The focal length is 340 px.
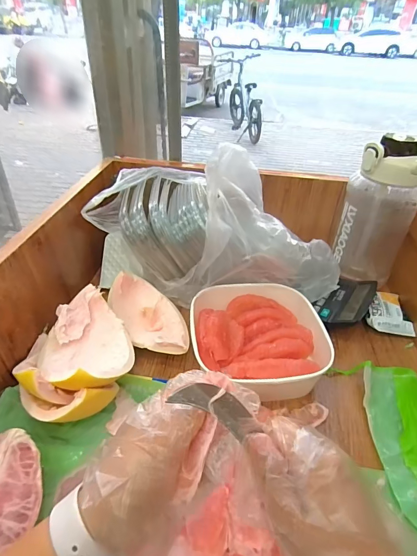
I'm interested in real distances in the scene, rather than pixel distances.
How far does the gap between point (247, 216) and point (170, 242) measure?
131mm

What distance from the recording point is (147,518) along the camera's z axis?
0.216m

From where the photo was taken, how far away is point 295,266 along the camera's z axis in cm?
44.4

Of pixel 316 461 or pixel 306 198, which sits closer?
pixel 316 461

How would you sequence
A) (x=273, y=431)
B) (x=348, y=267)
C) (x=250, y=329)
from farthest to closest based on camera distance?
1. (x=348, y=267)
2. (x=250, y=329)
3. (x=273, y=431)

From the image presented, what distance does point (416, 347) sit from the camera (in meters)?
0.488

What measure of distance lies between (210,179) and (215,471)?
0.907 ft

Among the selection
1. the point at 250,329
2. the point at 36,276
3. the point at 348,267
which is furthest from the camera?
the point at 348,267

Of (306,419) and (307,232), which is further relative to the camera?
(307,232)

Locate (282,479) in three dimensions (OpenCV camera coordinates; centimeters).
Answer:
(4.4, 11.9, 20.1)

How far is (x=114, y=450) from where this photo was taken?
225 millimetres

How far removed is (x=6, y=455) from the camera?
28.9 centimetres

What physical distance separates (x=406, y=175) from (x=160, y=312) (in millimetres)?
387

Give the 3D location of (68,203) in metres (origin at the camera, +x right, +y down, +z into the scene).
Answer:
(-0.192, -0.102, 0.465)

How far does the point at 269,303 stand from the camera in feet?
1.614

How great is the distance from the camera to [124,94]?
59.6cm

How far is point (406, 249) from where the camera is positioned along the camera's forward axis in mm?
545

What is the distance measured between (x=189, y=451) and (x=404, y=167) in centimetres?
44.3

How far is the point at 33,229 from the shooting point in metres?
0.395

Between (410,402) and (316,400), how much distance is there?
10.3 cm

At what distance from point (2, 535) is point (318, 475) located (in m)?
0.237

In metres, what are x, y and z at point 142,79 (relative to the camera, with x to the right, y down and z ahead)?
(-0.134, -0.401, 0.684)
